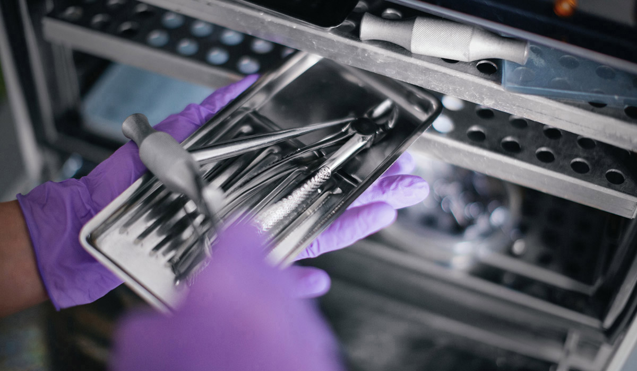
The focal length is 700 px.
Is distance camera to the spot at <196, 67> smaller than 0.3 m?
No
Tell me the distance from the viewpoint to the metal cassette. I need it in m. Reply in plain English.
It's 0.364 m away.
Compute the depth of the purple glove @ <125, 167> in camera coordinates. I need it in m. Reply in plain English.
The depth is 0.379 m.
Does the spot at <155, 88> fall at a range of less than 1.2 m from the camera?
Yes
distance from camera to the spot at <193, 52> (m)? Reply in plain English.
I'd say 0.407 m.
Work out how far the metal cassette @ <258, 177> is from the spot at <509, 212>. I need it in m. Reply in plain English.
It's about 0.191 m.
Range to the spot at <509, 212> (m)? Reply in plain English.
About 0.468 m from the camera.
